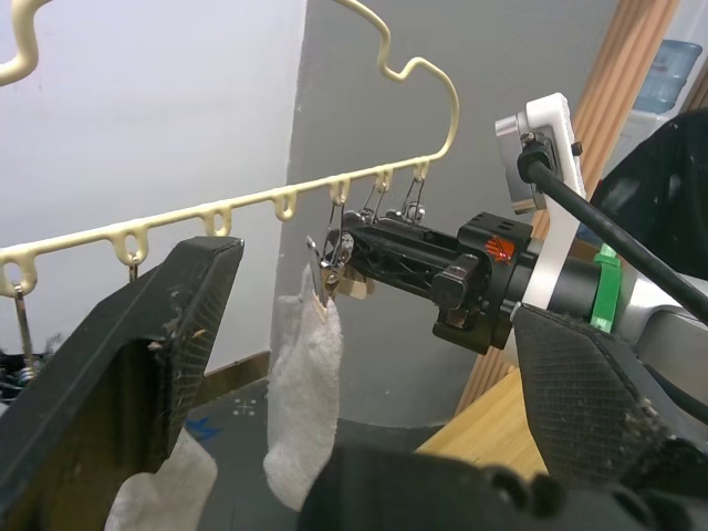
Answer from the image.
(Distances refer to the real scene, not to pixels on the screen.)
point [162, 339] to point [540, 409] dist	7.4 cm
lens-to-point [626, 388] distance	6.8 cm
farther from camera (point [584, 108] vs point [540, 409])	point [584, 108]
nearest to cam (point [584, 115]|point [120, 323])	point [120, 323]
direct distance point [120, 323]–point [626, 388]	7.8 cm
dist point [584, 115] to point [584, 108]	0.8 cm
